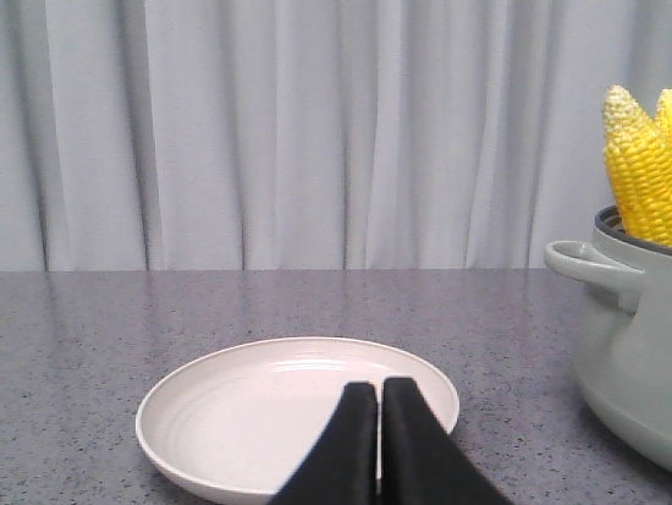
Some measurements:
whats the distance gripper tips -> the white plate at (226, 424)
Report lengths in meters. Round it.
0.29 meters
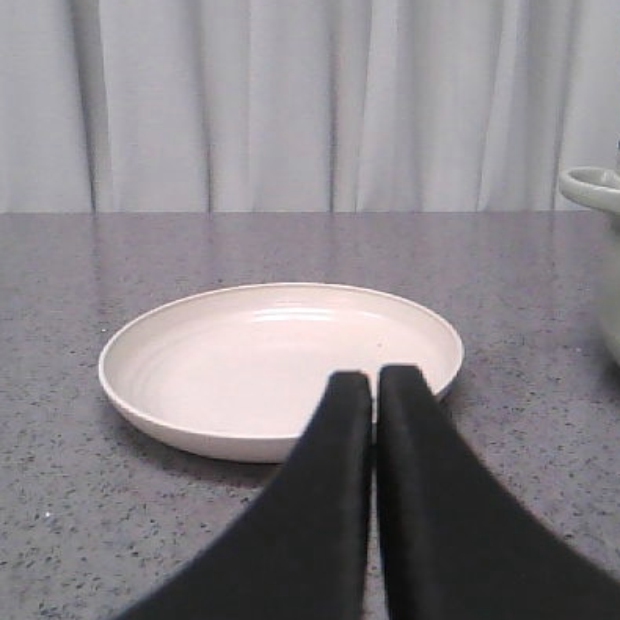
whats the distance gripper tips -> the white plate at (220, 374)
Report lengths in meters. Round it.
0.33 meters
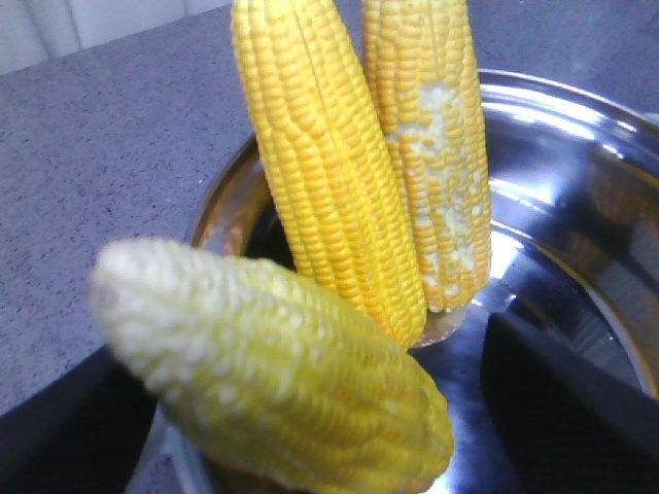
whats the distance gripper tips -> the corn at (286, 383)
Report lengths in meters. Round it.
0.02 meters
